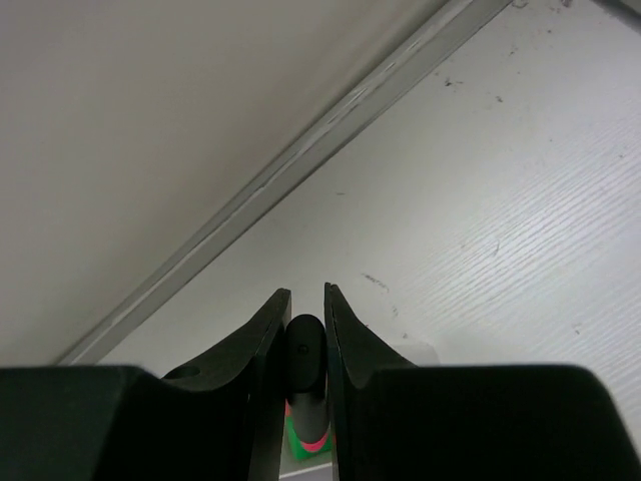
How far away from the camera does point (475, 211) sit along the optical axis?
305 mm

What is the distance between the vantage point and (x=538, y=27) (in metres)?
0.309

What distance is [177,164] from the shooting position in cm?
34.7

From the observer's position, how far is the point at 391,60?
369 millimetres

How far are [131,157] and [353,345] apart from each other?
0.946ft

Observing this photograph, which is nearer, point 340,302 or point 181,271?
point 340,302

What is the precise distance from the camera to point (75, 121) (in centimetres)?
26.2

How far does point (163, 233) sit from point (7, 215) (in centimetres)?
14.1

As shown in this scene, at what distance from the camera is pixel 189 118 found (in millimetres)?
312

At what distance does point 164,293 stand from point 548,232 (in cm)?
37.8

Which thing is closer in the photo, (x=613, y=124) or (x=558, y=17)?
(x=613, y=124)

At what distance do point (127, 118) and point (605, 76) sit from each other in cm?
34.5

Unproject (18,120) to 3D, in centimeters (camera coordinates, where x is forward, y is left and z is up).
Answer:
(24.1, 18.7, 7.6)

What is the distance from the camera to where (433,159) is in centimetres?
32.8

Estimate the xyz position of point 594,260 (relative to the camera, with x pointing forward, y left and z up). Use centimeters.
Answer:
(26.4, -18.4, -1.1)

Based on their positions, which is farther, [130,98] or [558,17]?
[558,17]

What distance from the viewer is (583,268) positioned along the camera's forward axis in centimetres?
26.6
